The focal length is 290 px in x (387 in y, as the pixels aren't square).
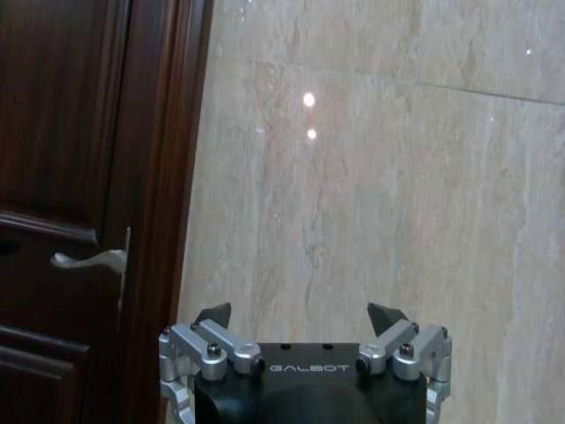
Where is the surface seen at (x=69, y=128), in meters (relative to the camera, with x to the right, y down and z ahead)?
(-0.356, -0.108, 0.468)

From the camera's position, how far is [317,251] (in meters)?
0.324

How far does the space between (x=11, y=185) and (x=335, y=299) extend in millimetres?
547

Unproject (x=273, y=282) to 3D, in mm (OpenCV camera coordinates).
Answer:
(-14, 56, 327)

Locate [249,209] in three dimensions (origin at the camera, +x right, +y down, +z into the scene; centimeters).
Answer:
(-4.2, -0.6, 33.4)

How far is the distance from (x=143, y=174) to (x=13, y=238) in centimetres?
30.6

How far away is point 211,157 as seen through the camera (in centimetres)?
34.1

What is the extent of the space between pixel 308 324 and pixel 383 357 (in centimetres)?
20.6

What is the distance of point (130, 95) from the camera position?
0.458 meters

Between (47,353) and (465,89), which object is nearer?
(465,89)

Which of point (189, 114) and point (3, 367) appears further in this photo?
point (3, 367)

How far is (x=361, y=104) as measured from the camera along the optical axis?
325 mm

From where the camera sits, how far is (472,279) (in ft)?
1.000

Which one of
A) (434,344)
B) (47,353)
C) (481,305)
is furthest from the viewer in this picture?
(47,353)

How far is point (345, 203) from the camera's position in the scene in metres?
0.322

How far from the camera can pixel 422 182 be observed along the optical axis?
1.032ft

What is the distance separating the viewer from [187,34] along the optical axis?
331 millimetres

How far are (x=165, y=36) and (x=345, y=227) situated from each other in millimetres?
273

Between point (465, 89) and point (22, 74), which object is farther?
point (22, 74)

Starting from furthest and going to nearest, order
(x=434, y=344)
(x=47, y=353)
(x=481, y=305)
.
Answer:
(x=47, y=353) → (x=481, y=305) → (x=434, y=344)

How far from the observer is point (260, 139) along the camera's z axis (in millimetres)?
336

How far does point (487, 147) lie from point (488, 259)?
9.1cm

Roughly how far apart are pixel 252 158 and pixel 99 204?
290 mm
